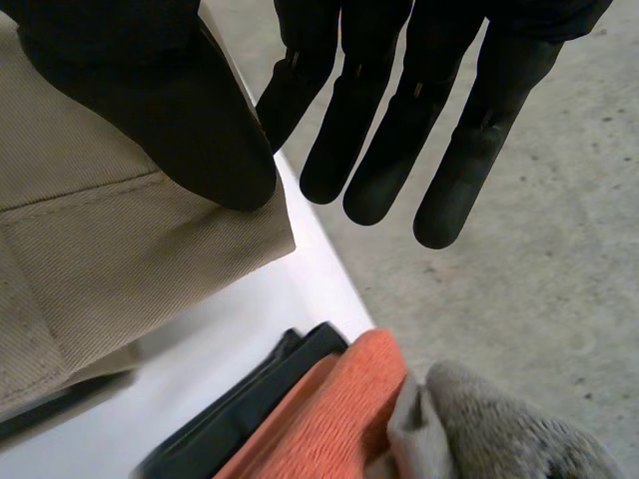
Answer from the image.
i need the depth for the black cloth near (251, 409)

about 208 millimeters

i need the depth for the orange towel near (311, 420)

about 174 millimeters

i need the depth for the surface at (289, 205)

about 499 millimeters

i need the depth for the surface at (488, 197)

about 502 millimeters

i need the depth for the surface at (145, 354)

about 207 millimeters

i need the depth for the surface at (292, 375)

about 247 millimeters

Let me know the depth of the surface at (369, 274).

about 565 millimeters

